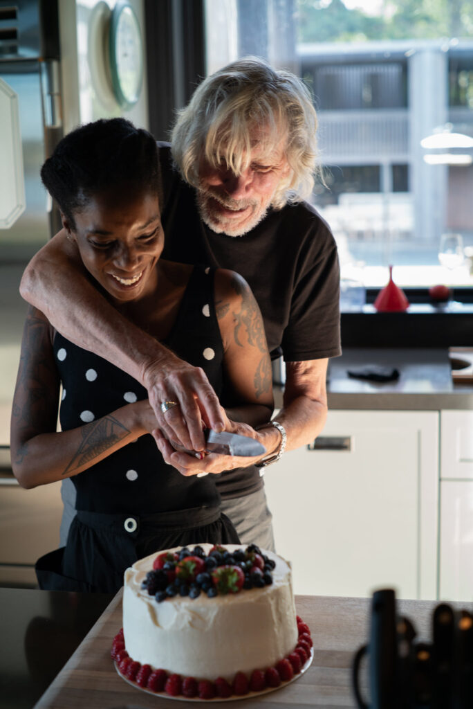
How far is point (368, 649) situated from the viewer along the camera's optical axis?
62cm

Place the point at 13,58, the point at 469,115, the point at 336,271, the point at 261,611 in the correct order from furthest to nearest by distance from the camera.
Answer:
the point at 469,115, the point at 13,58, the point at 336,271, the point at 261,611

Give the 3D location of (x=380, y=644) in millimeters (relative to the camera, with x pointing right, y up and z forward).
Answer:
(112, -224, 593)

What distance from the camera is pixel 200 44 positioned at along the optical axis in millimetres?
2926

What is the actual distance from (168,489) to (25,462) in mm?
239

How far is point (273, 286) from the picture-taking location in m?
1.54

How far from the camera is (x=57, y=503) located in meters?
2.32

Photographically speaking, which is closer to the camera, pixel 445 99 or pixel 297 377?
pixel 297 377

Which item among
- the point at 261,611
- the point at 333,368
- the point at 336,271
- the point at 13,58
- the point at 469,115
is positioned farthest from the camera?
the point at 469,115

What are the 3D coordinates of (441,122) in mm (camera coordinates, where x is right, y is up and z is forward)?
(847, 955, 3164)

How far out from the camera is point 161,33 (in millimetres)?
2812

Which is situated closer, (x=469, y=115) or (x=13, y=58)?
(x=13, y=58)

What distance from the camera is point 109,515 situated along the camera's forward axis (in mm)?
1245

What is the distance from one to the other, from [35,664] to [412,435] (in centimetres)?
152

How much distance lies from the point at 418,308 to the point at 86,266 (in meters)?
1.98

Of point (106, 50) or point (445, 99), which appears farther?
point (445, 99)

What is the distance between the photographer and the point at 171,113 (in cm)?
287

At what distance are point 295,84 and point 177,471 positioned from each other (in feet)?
2.50

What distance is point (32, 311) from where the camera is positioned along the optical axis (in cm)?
132

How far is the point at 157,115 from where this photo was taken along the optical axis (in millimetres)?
2879

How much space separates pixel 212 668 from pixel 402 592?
1507mm

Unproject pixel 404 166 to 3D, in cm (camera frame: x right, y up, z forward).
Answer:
(71, 79, 323)

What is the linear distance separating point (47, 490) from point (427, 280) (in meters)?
1.84
